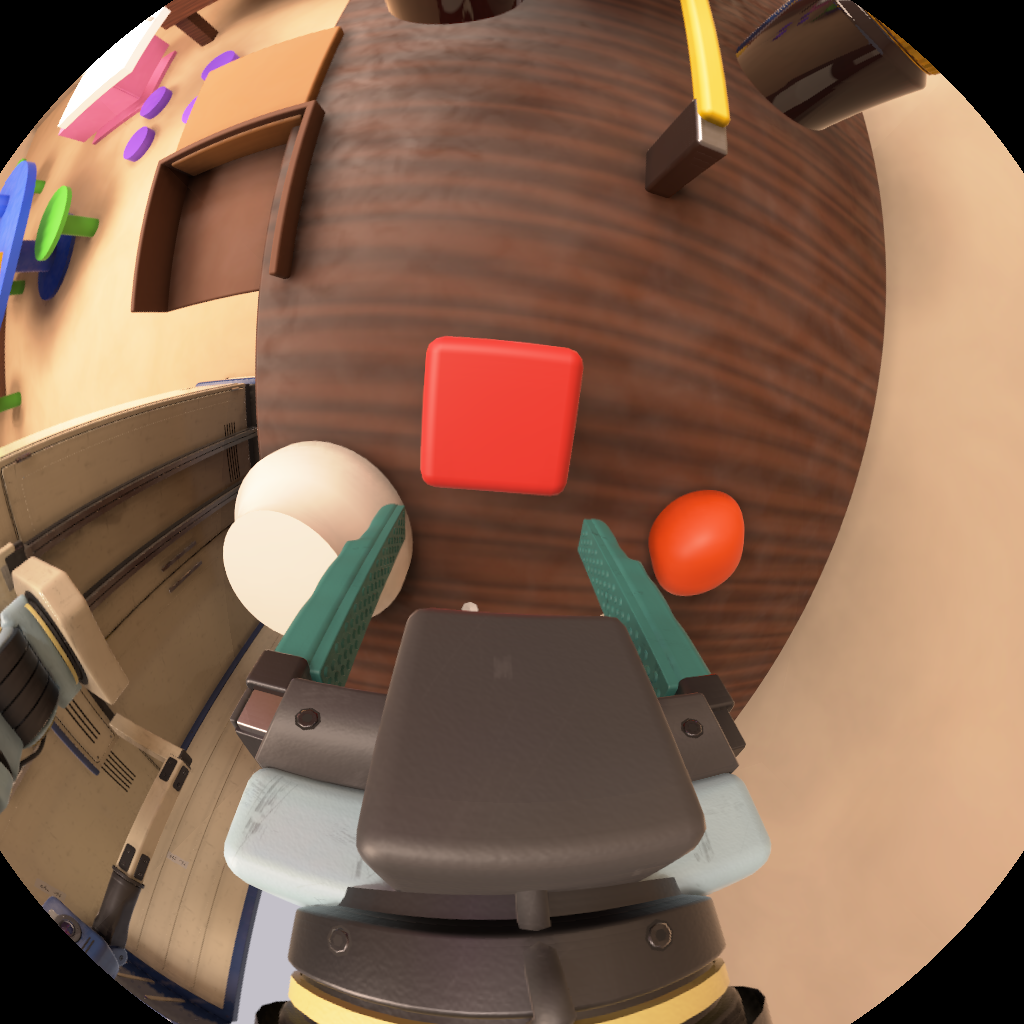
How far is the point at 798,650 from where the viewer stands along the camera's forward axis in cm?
49.5

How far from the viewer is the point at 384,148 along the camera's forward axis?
156 mm

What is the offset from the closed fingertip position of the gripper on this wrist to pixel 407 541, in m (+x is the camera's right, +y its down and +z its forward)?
(-0.066, 0.013, 0.087)

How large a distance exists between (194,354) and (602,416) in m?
1.49

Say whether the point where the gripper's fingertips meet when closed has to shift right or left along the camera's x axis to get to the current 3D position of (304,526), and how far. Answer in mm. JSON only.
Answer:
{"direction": "left", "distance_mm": 110}

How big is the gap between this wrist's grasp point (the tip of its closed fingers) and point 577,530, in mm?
123

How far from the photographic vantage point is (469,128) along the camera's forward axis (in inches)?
6.06

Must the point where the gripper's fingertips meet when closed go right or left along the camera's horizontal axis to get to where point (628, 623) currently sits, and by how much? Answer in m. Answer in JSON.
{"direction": "right", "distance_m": 0.044}

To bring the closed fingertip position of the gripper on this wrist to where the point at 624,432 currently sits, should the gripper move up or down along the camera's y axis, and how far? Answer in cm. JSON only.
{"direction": "up", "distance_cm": 6.3}

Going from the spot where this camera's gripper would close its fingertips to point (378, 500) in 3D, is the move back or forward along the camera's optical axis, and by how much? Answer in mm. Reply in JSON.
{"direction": "forward", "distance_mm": 65}

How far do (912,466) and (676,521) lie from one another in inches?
17.45

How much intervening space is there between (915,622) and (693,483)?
438 millimetres

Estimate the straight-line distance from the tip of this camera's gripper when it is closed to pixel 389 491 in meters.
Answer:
0.11

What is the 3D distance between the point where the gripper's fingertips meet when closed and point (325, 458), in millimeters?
132

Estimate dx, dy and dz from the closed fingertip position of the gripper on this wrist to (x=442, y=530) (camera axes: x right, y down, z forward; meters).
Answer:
(-0.043, 0.006, 0.103)

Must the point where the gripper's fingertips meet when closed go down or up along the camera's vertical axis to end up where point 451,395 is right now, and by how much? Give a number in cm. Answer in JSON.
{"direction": "up", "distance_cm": 5.7}

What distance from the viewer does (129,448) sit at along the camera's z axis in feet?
1.42

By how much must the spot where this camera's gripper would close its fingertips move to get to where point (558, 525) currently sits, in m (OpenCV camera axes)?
(0.043, 0.003, 0.106)

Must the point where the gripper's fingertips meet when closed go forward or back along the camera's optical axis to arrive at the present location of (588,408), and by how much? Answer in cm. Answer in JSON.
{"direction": "forward", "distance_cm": 7.2}

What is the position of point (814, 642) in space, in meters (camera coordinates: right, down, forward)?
(0.522, 0.225, 0.461)
